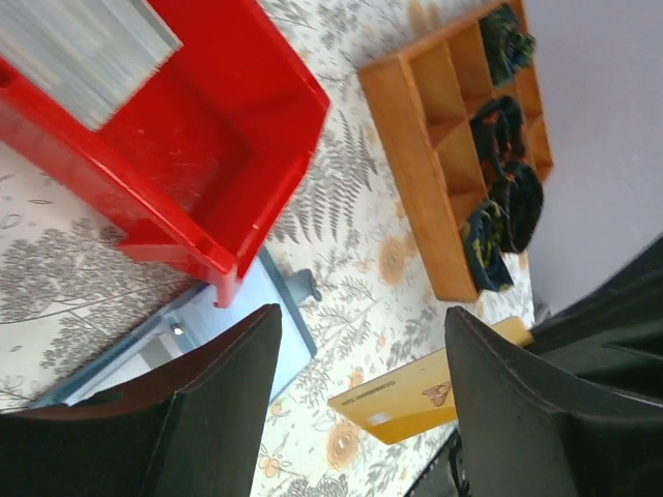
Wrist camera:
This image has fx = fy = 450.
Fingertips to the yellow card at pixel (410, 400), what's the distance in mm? 63 millimetres.
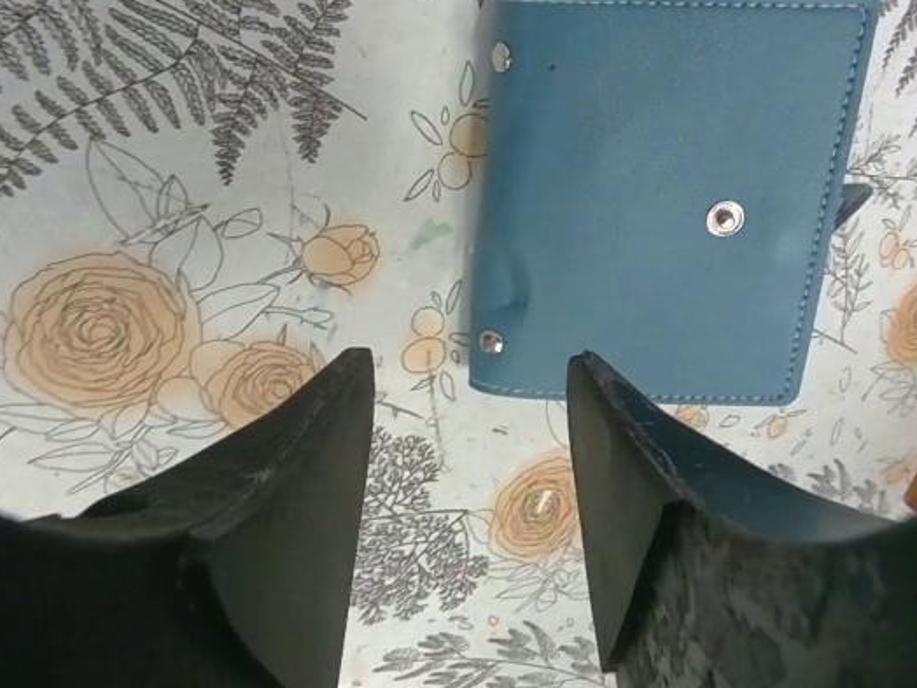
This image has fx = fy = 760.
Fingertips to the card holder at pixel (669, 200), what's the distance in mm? 68 millimetres.
